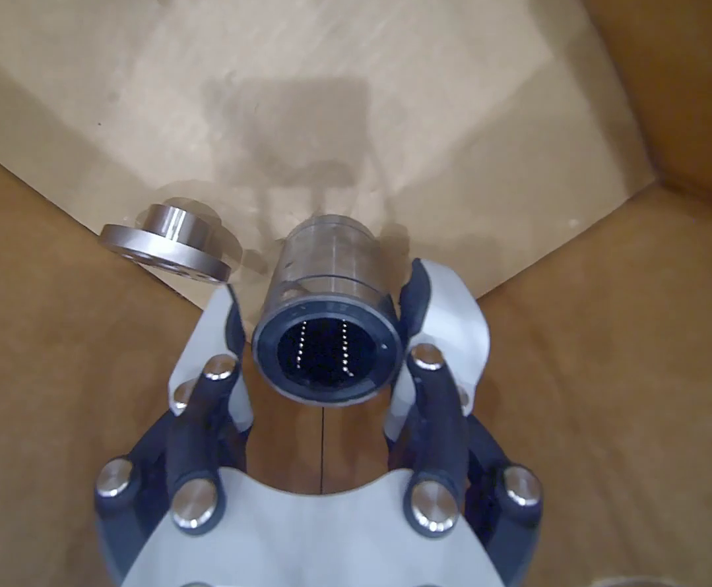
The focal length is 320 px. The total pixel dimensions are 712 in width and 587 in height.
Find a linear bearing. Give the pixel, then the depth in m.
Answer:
(326, 261), 0.110 m

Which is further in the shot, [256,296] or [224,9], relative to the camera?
[256,296]

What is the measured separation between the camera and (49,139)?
119 millimetres

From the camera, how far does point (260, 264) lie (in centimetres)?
16.2

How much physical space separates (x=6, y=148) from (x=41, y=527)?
15.8cm

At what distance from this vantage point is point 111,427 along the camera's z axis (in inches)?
4.36

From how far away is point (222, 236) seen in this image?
15.2 cm

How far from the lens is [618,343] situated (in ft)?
0.393

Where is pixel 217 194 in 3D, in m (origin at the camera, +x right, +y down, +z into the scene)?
(-0.065, -0.046, 0.140)

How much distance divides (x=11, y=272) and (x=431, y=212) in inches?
7.22

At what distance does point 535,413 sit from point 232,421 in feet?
0.368

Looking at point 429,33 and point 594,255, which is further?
point 594,255

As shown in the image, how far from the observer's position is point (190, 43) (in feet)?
0.354

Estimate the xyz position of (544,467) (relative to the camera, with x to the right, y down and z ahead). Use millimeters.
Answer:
(66, 61, 112)

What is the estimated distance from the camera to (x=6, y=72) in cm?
10.3

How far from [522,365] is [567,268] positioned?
0.176ft

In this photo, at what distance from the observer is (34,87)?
0.108 meters

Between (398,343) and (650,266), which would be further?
(650,266)
